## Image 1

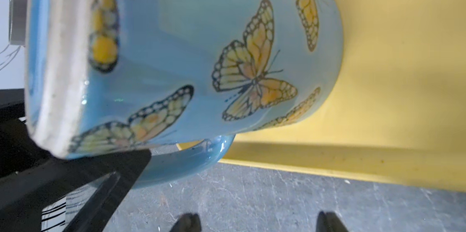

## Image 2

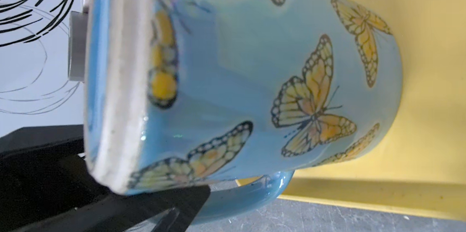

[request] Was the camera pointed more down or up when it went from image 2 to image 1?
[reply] down
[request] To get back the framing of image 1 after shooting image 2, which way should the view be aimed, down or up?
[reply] down
